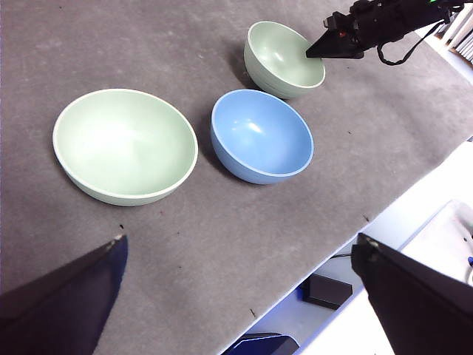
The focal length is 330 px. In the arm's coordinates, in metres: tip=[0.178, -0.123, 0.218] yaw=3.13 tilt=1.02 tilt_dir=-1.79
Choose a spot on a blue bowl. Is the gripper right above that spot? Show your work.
Blue bowl: at (261, 138)
Where the gripper would land: (164, 346)
Offset right in the picture ≈ 0.102 m
Offset up in the picture ≈ 0.270 m
Picture right, in the arm's axes = (cos(yaw), sin(yaw)) = (cos(3.13), sin(3.13)) = (-1.000, 0.012)
Picture up, in the arm's axes = (-sin(yaw), cos(yaw)) = (-0.012, -1.000)
Move = offset right * picture right + offset up * picture up = 0.102 * (-1.000, 0.012) + 0.270 * (-0.012, -1.000) = (-0.105, -0.269) m
Goal = tip + move = (0.178, -0.123) + (-0.105, -0.269) = (0.073, -0.392) m
Distance to move = sqrt((-0.105)^2 + (-0.269)^2) = 0.289 m
Lined up (within 0.02 m)? 0.289 >= 0.02, so no
